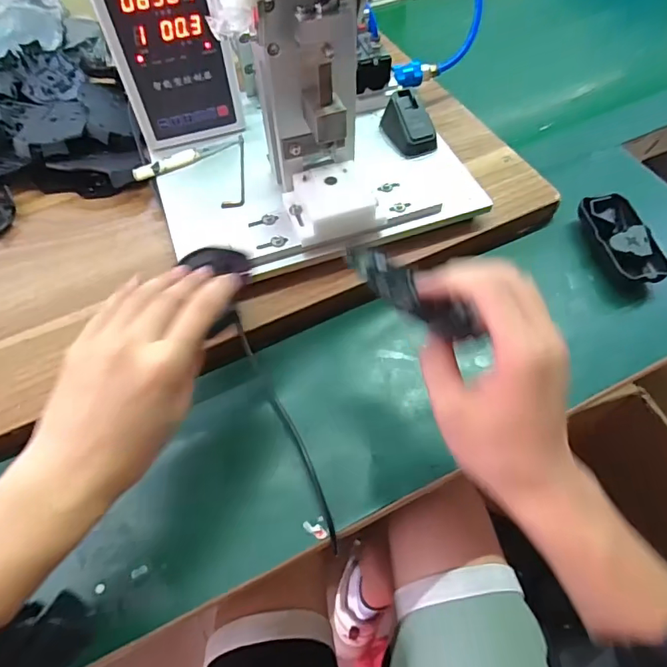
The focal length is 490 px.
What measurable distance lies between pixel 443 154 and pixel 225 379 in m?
0.32

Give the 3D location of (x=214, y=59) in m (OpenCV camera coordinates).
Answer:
(-0.117, -0.269, 0.485)

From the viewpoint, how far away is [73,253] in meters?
0.49

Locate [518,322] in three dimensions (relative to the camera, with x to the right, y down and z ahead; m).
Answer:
(0.100, -0.006, 0.266)

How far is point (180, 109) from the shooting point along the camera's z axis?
1.689 ft

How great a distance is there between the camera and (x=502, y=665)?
441 mm

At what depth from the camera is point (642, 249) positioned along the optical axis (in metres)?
0.48

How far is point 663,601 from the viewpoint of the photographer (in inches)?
10.50

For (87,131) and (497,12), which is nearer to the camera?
(87,131)

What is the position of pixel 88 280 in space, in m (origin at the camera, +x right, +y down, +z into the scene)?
(-0.235, -0.051, 0.475)

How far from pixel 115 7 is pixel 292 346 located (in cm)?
33.2

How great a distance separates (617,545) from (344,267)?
0.31 m

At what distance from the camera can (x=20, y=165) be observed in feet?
1.74

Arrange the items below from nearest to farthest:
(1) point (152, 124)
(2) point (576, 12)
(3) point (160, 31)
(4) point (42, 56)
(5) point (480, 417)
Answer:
(5) point (480, 417) → (3) point (160, 31) → (1) point (152, 124) → (4) point (42, 56) → (2) point (576, 12)

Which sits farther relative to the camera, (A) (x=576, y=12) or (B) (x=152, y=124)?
(A) (x=576, y=12)

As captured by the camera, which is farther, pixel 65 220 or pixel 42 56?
pixel 42 56

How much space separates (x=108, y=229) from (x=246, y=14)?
0.27m

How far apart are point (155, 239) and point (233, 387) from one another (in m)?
0.18

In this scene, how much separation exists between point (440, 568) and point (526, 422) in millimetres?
291

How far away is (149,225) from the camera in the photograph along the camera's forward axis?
508 millimetres

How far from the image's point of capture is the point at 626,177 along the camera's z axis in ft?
1.88

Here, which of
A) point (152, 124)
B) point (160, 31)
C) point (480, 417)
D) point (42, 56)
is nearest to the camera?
point (480, 417)

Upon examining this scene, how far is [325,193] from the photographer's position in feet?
1.43
